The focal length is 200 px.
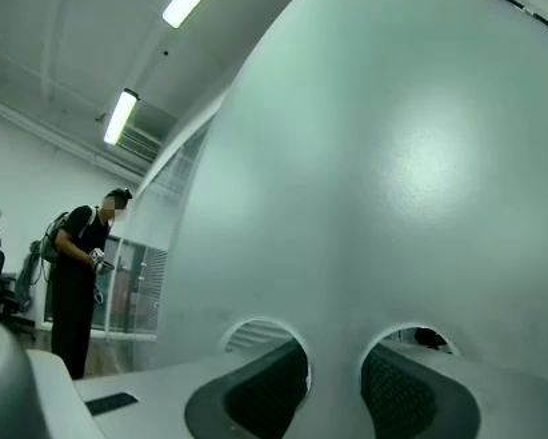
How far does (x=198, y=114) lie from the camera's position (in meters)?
2.071

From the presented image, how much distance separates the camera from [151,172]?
2.834 m

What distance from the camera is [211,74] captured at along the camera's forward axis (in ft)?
7.996

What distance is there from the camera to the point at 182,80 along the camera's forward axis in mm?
2555

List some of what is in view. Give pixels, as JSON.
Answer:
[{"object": "door", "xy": [435, 160]}]

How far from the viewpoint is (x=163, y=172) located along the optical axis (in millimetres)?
2145

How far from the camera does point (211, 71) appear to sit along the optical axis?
240.5 centimetres

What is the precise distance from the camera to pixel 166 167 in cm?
215.5

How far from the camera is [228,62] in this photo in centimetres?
226.6
